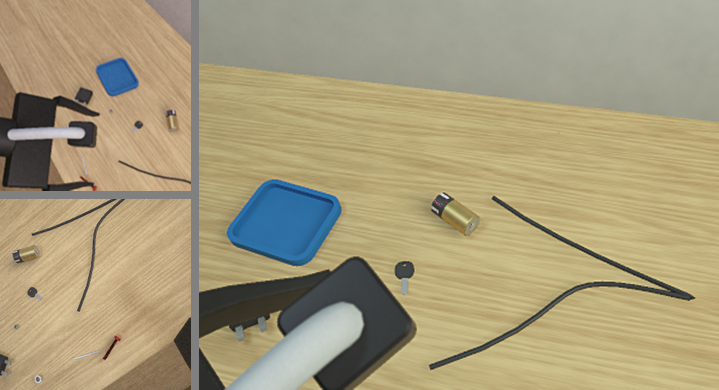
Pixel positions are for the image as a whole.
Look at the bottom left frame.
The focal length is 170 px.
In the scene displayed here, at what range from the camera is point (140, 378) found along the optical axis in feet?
2.988

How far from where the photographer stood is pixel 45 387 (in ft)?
0.963

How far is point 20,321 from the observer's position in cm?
33.6

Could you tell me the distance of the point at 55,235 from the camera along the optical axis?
0.374 meters

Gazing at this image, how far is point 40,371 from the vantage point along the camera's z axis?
302 millimetres

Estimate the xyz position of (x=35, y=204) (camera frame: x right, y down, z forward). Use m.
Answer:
(-0.142, -0.207, 0.406)

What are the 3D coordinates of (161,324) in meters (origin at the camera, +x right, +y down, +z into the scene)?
(0.103, 0.050, 0.294)

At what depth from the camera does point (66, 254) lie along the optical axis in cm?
35.7

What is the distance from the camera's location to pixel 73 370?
0.966 ft

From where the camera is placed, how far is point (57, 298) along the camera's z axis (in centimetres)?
33.6

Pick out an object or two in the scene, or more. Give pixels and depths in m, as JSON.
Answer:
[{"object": "key", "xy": [33, 293], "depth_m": 0.344}, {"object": "nut", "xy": [36, 378], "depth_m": 0.297}, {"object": "bolt", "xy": [111, 347], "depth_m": 0.289}, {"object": "battery", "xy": [25, 254], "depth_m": 0.347}]
